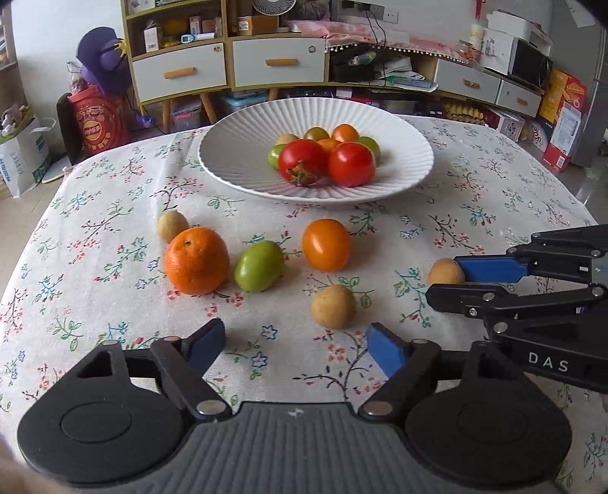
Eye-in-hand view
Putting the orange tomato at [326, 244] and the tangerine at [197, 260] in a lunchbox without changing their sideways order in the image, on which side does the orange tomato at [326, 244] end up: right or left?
right
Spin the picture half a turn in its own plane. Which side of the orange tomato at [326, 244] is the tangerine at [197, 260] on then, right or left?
right
